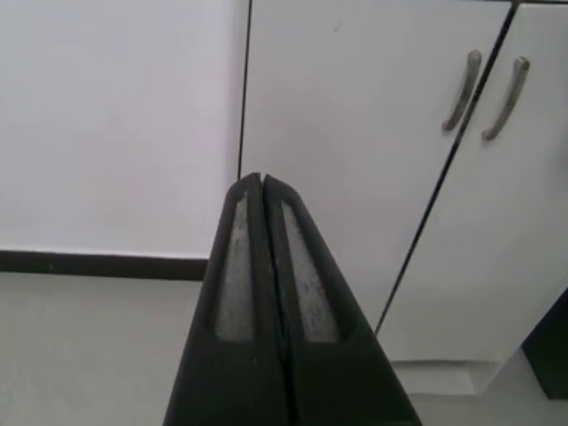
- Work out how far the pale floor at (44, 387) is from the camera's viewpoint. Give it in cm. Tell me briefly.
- Close to 93.9 cm.
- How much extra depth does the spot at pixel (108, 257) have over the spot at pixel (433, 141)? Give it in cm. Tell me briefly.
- Looks like 51.0 cm.
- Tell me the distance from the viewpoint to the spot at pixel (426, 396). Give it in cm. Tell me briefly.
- 105.3 cm from the camera.
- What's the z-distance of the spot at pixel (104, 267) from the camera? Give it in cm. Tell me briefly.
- About 112.5 cm from the camera.
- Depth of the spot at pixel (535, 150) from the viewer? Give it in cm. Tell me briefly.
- Its depth is about 61.6 cm.
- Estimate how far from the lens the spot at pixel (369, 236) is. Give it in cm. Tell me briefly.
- It's 70.2 cm away.
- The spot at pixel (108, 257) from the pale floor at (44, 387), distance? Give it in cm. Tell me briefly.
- I get 31.0 cm.
